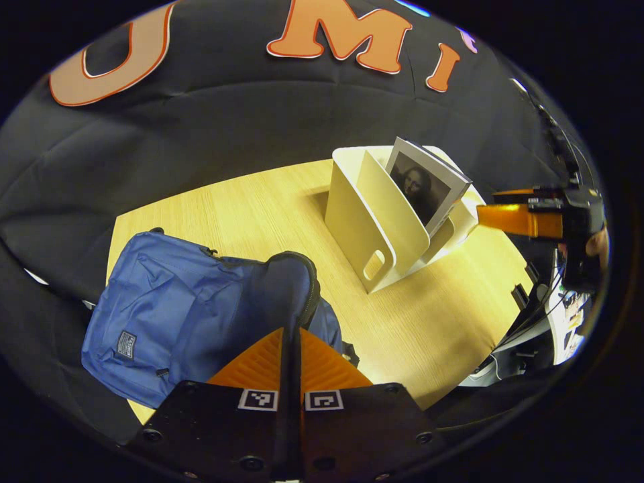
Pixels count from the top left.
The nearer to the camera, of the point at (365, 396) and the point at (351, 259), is the point at (365, 396).
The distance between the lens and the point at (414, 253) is 363 millimeters.
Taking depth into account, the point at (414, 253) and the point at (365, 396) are 339 millimeters apart.
